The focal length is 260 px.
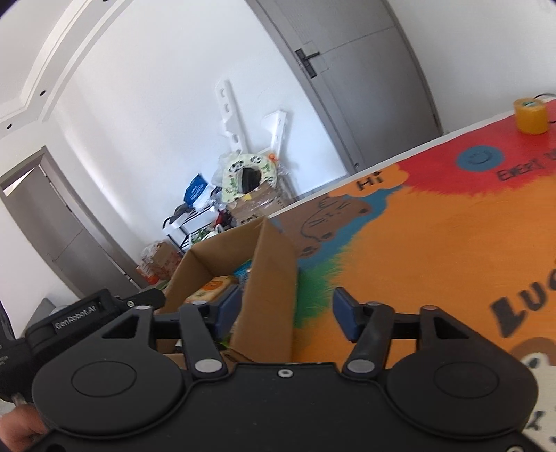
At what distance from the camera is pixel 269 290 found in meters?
0.27

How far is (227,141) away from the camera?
6.140 feet

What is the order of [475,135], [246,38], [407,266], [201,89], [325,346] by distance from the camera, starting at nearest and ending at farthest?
1. [325,346]
2. [407,266]
3. [475,135]
4. [246,38]
5. [201,89]

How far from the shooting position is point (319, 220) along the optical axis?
46.9 centimetres

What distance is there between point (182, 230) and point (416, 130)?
2.22 meters

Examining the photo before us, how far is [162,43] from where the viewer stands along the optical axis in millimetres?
1427

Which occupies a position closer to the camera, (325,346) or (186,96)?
(325,346)

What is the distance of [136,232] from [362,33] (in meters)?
2.77

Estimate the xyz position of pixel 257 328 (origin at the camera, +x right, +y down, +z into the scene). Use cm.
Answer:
(-2.6, 9.1, 22.9)

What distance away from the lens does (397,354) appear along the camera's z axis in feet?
0.66

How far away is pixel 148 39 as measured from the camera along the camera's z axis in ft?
4.58

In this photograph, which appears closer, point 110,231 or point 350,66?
point 350,66

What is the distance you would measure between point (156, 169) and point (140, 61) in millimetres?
979

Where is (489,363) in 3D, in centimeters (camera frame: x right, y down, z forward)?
(5.4, 3.5, 4.6)

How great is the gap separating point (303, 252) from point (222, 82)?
5.533 feet

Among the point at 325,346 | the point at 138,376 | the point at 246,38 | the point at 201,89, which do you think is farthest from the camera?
the point at 201,89

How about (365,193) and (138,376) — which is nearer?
(138,376)

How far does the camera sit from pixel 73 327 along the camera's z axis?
0.413 feet

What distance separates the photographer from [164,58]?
150.1cm

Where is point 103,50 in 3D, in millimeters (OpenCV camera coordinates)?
(-1564, -1536, 1401)

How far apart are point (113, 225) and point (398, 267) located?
2.85m

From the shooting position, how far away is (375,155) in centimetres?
185.6

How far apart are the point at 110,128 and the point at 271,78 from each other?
1.51 m
